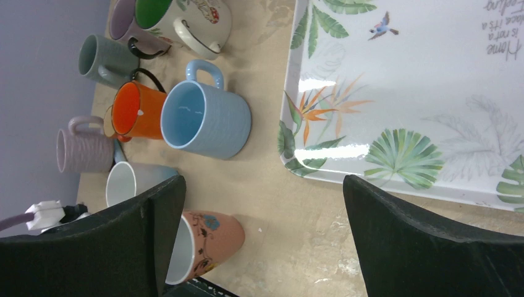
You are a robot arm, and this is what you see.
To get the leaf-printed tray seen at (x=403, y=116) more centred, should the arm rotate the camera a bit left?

No.

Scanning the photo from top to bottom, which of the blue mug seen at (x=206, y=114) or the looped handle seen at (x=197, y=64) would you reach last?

The blue mug.

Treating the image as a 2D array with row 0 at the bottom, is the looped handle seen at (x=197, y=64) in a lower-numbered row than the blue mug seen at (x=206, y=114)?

No.

